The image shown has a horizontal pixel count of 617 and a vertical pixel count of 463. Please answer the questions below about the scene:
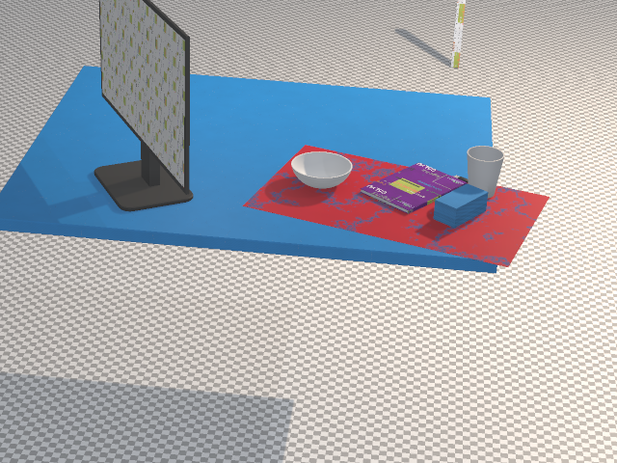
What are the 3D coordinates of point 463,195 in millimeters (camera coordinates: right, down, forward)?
(336, -79, 3033)

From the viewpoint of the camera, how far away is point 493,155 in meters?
3.14

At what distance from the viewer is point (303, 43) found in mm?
5906

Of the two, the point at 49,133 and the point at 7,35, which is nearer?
the point at 49,133

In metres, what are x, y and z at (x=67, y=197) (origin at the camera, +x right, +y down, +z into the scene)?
(-0.525, -0.075, 3.045)

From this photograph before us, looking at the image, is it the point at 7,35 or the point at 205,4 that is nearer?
the point at 7,35

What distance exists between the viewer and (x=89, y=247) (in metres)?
4.28

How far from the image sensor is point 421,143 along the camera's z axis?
3.38 meters

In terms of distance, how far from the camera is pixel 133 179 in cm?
311.2

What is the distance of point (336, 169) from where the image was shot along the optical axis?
318.9 centimetres

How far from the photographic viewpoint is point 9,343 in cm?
378.5

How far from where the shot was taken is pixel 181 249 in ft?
14.08

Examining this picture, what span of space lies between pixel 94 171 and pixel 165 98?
1.212ft

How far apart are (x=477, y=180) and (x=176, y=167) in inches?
27.21

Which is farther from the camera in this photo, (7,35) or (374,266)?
(7,35)

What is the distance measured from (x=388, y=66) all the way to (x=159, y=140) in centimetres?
290.4

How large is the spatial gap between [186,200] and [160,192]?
0.06 m
